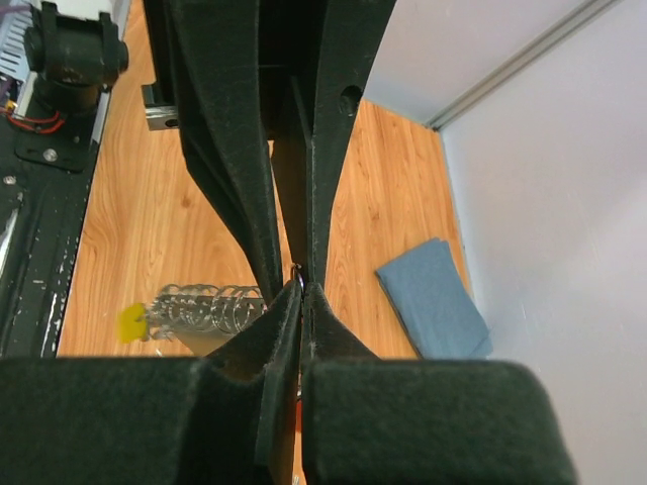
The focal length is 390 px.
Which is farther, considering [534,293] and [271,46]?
[534,293]

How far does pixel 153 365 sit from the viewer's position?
3.3 centimetres

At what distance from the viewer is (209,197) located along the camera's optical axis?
0.556ft

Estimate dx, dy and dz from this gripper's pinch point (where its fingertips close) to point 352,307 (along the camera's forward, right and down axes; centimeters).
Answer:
(48.6, 5.8, 9.0)

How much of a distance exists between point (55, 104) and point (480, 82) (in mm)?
836

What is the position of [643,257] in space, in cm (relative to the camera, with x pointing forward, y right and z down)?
(60.1, 49.9, 2.7)

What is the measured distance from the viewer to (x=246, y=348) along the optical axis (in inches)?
3.31

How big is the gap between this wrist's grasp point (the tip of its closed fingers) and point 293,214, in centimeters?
3.1

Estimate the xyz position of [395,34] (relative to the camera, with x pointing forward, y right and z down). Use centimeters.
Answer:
(77.7, 15.0, -40.8)

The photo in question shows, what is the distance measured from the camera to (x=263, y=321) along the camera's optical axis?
0.335 feet

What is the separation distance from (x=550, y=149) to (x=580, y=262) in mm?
229

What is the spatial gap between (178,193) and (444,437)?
555 mm

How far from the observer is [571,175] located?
2.340ft

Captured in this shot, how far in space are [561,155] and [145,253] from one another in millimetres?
739

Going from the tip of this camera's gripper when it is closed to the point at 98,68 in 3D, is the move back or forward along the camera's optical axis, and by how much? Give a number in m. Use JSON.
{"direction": "forward", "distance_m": 0.256}

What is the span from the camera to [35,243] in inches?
16.74

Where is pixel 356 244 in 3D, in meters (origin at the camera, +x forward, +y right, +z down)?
(0.690, 0.063, 0.007)

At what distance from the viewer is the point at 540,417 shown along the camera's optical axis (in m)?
0.031

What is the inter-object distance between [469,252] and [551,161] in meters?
0.243

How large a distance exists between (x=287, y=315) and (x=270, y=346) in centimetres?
2.1

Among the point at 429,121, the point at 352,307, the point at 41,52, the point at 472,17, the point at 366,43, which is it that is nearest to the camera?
the point at 366,43

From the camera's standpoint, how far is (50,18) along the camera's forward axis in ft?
1.205

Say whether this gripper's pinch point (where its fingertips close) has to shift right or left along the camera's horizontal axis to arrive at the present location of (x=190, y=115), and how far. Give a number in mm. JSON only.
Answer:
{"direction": "left", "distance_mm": 39}

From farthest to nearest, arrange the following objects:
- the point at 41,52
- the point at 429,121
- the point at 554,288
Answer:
1. the point at 429,121
2. the point at 554,288
3. the point at 41,52

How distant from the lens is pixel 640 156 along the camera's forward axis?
0.629m

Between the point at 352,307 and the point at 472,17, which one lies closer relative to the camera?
the point at 352,307
